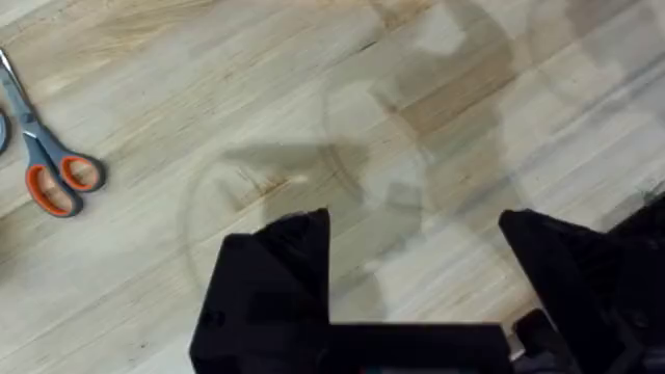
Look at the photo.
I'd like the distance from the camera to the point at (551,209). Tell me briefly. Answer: Close to 506 mm.
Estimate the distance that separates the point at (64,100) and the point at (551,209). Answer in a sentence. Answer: My estimate is 623 mm.
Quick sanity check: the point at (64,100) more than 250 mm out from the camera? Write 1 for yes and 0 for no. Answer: 1
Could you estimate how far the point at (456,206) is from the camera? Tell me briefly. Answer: About 492 mm.
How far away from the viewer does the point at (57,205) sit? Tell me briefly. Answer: Estimated at 439 mm.
